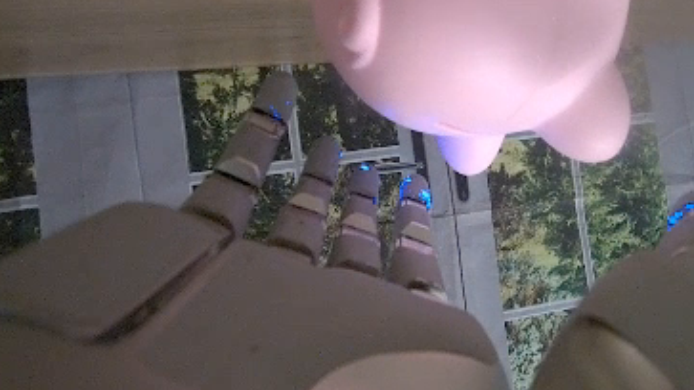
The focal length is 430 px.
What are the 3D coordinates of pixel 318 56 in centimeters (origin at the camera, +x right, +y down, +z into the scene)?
(-2.7, -13.8, 46.2)

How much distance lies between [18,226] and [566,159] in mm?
610

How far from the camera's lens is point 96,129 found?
1.657 ft

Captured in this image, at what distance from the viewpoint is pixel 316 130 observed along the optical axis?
49.6cm

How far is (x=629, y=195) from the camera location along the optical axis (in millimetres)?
485

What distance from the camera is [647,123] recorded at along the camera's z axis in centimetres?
48.2

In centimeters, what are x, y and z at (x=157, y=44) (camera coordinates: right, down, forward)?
(-16.1, -12.3, 40.6)

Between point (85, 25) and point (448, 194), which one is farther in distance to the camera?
point (448, 194)

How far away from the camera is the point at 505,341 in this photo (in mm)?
498

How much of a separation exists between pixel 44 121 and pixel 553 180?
0.566 meters

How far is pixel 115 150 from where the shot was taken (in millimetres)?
504

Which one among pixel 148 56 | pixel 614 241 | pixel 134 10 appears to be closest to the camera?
pixel 134 10

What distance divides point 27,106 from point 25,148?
0.041 metres

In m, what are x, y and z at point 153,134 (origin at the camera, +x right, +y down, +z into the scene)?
(-0.200, -0.062, 0.501)

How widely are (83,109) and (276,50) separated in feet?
0.727

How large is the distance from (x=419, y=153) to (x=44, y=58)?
14.30 inches

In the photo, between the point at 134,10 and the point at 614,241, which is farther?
the point at 614,241

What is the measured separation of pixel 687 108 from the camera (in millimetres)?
479

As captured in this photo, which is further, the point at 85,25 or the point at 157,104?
the point at 157,104

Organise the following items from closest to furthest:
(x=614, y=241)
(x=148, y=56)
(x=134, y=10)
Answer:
(x=134, y=10) < (x=148, y=56) < (x=614, y=241)

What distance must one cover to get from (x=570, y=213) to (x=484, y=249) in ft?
0.383

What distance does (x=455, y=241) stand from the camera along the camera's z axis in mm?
498

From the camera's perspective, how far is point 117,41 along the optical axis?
392 mm
